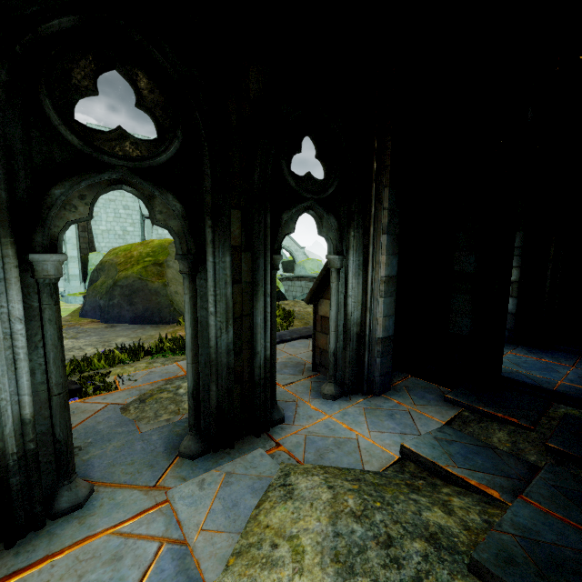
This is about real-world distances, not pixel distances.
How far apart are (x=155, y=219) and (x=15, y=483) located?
92.4 inches

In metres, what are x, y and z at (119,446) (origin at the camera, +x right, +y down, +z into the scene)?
(-1.99, 1.80, 3.37)

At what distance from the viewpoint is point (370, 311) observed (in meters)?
4.53

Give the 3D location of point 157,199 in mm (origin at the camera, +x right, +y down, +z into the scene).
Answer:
(-1261, -865, 2754)

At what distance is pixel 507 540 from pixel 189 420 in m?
2.88

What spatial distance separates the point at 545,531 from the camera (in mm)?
2066

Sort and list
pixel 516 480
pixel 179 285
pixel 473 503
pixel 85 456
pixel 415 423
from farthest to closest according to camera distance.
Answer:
pixel 179 285 > pixel 415 423 > pixel 85 456 > pixel 516 480 > pixel 473 503

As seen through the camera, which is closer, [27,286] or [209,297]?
[27,286]

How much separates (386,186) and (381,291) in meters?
1.54

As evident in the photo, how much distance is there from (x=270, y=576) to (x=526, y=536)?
1.76 metres

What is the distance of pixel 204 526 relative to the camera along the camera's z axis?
2391mm

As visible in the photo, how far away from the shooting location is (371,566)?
1.87 metres

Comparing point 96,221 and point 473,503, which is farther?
point 96,221

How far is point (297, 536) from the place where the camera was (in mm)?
2150

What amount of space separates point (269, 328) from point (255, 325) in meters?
0.25

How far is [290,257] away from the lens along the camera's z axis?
4472 centimetres

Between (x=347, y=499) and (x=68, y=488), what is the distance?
240 centimetres

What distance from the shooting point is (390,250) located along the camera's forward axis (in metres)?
4.42

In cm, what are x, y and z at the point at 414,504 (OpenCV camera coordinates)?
(99, 172, 235)

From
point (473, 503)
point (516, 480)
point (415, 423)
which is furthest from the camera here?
point (415, 423)

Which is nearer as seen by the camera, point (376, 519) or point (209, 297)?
point (376, 519)

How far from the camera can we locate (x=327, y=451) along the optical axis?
11.0ft

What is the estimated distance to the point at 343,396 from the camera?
15.2 feet
